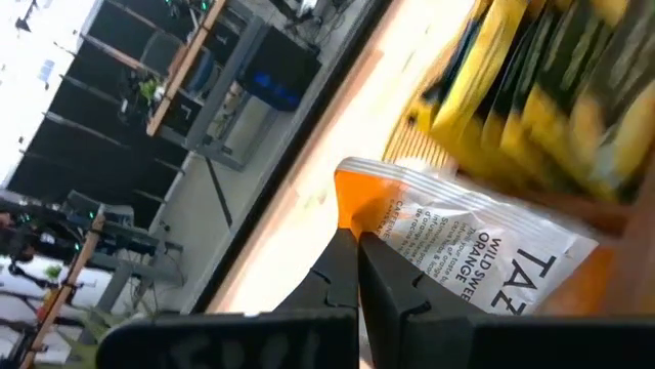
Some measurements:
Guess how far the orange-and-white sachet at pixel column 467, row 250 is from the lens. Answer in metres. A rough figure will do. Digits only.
0.1
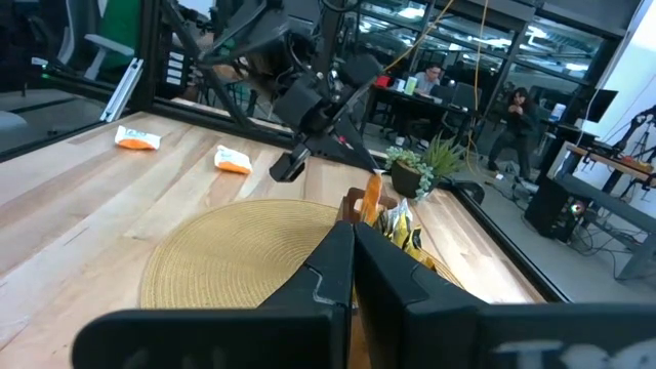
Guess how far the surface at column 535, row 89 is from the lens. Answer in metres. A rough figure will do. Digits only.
3.8
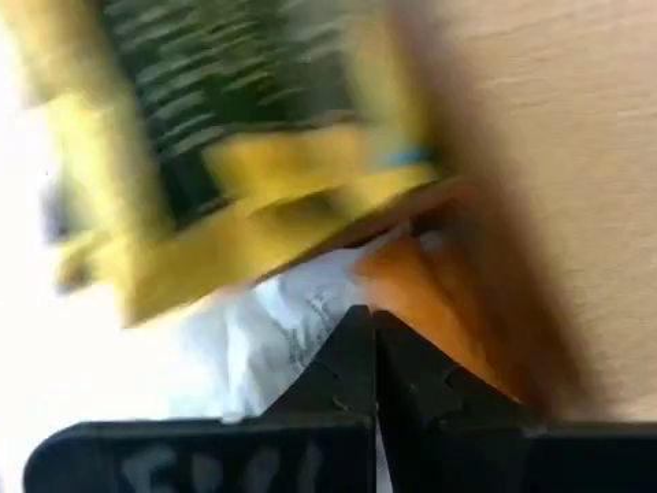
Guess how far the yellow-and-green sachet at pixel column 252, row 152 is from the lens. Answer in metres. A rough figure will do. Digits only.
0.1
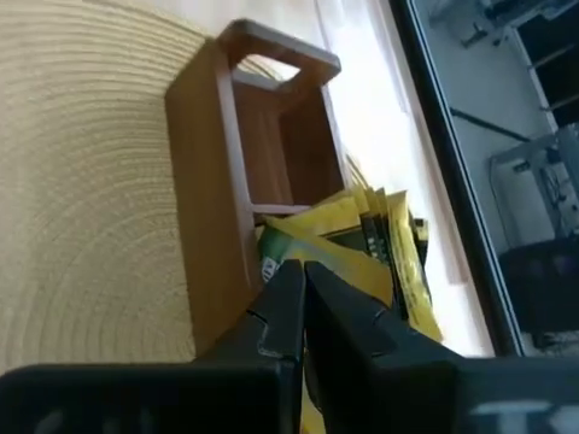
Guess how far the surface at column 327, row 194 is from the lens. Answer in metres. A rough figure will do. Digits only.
0.2
